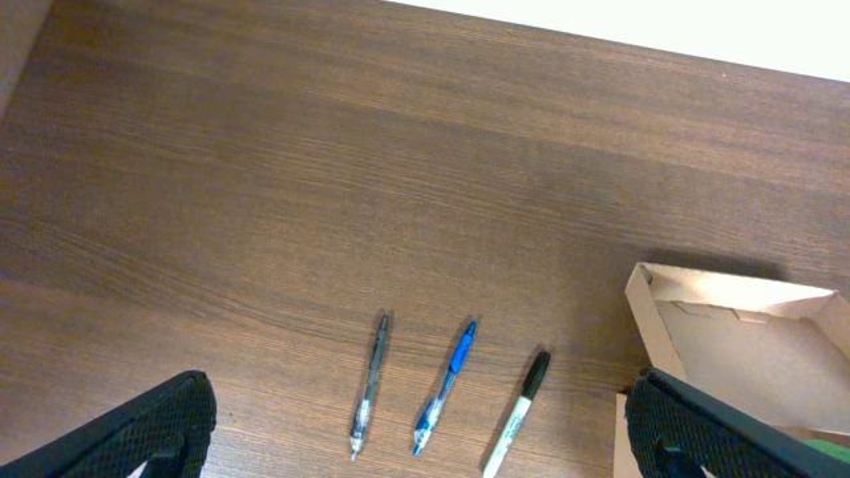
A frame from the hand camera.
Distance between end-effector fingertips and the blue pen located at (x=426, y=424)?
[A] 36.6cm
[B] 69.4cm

[A]

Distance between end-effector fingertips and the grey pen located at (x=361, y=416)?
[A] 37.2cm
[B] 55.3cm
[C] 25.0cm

[A]

